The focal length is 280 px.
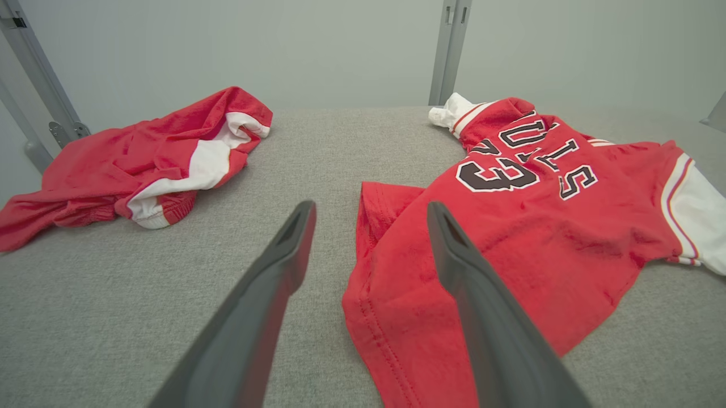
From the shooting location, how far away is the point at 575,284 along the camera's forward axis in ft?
0.604

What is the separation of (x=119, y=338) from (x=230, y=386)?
0.170 meters

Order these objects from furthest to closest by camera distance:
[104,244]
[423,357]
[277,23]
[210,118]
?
[277,23]
[210,118]
[104,244]
[423,357]

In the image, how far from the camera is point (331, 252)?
21.2 centimetres

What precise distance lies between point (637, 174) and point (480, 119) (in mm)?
161

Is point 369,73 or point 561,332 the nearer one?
point 561,332

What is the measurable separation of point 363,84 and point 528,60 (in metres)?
0.415

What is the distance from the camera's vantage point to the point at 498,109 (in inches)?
12.44

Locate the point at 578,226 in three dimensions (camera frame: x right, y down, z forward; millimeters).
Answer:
(155, 22, 196)

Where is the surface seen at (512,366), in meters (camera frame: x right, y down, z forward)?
(0.031, 0.036, 0.057)

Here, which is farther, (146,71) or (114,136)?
(146,71)

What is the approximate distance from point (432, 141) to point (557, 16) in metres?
0.571

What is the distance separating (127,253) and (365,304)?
0.188 m

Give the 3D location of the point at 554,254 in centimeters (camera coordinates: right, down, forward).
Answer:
(13.2, 4.0, 18.8)

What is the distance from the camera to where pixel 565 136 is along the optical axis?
263mm

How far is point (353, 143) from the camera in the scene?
0.336 metres

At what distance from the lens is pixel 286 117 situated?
39.7 cm

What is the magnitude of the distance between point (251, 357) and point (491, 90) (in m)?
0.814

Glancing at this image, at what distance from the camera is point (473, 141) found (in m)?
0.317

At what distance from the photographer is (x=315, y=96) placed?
0.700 meters

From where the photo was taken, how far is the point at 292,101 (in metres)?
0.701

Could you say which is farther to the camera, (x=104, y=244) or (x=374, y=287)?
(x=104, y=244)

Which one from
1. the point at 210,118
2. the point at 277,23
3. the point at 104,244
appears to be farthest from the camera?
the point at 277,23
